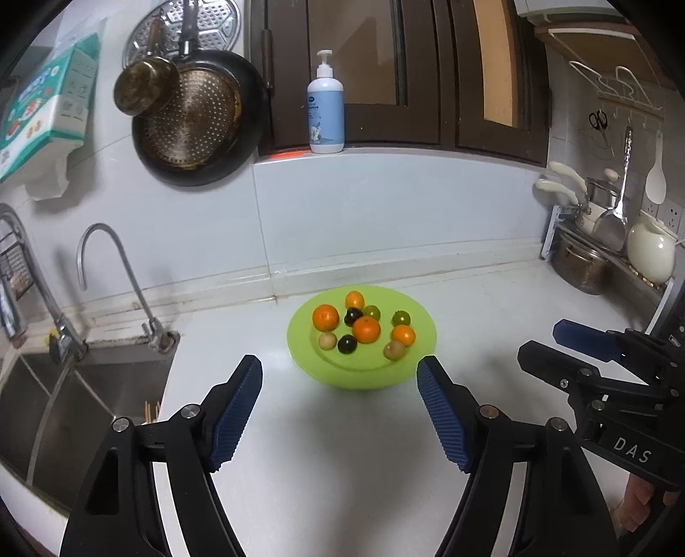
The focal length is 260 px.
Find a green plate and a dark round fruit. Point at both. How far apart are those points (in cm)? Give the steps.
Green plate: pixel (364, 368), depth ~ 33.4 cm
Dark round fruit: pixel (348, 343), depth ~ 34.8 cm
Gap in the image plane ~ 3.8 cm
Depth gap = 34.8 - 33.4 = 1.4 cm
Straight-line distance = sqrt(gap in the image plane**2 + depth gap**2) = sqrt(3.8**2 + 1.4**2) = 4.0 cm
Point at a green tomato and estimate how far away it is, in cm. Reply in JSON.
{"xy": [369, 310], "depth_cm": 40.1}
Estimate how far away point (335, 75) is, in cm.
36.6
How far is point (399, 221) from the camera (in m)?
0.467
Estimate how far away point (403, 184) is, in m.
0.428
